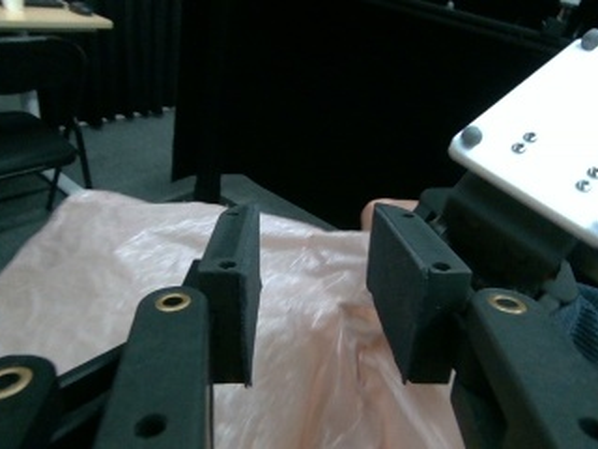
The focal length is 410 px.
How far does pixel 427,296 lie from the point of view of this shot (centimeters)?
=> 7.7
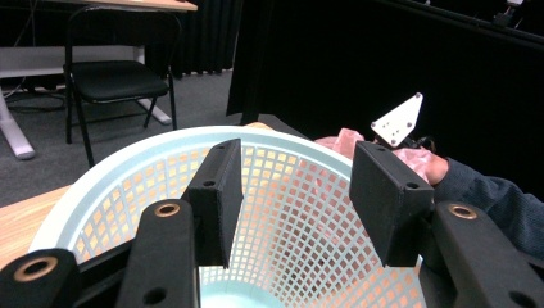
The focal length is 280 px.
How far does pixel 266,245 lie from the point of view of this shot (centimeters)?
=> 32.2
